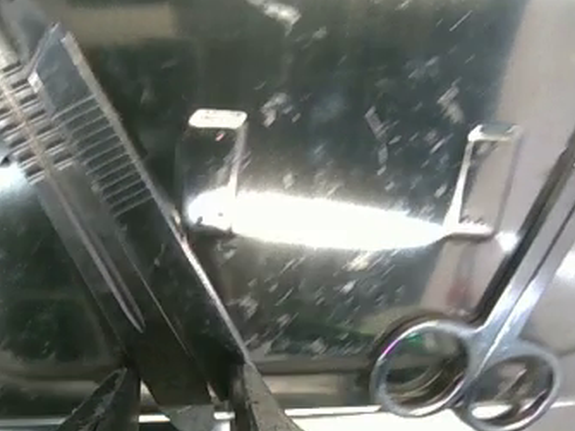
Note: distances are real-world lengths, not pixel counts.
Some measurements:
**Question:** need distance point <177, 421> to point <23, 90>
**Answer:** 77 mm.

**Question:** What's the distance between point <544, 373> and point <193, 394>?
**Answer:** 90 mm.

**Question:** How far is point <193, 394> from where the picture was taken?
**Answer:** 142 mm.

